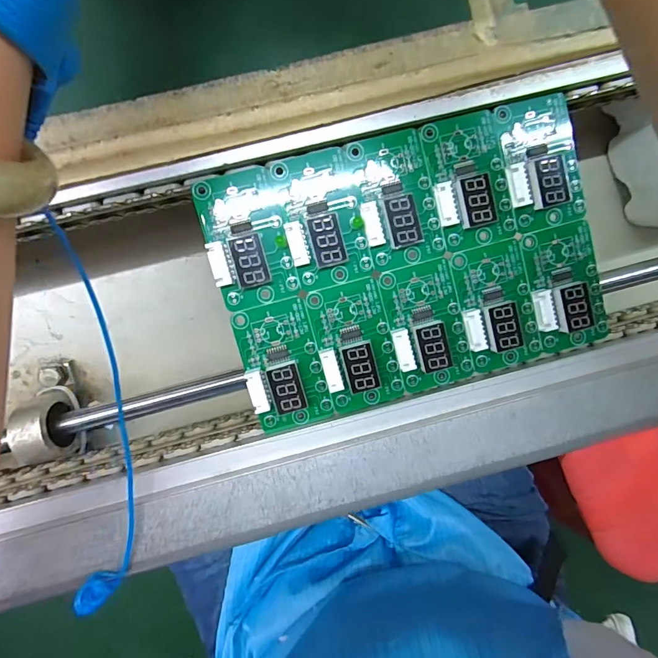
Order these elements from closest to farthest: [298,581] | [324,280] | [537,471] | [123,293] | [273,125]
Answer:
[273,125]
[324,280]
[123,293]
[298,581]
[537,471]

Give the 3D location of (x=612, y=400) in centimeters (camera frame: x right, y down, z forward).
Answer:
(14.1, 3.5, 19.7)

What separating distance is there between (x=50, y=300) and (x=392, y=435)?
25.9 cm

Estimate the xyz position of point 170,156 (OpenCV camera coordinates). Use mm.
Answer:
(-68, -75, 173)

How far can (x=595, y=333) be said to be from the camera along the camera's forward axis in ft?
0.664

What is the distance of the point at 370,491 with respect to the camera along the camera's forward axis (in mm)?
197

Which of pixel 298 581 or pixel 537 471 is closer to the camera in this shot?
pixel 298 581

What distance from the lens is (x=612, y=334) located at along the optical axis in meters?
0.207

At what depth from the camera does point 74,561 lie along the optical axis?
202 millimetres

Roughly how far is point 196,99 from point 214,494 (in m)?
0.175

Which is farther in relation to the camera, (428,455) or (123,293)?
(123,293)

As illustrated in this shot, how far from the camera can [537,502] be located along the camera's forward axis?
40.3cm

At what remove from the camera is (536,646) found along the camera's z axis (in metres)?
0.190

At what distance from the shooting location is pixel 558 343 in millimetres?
202

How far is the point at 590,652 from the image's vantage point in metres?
0.200

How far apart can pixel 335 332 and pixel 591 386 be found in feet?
0.426

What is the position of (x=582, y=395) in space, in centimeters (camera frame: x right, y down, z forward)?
(12.6, 3.3, 19.7)

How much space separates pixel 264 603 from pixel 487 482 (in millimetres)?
213

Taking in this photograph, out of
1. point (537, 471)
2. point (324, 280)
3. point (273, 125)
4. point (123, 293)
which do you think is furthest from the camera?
point (537, 471)

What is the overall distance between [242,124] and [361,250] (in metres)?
0.076

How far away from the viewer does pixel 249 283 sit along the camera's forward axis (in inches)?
7.26

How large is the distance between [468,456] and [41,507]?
20.5 centimetres
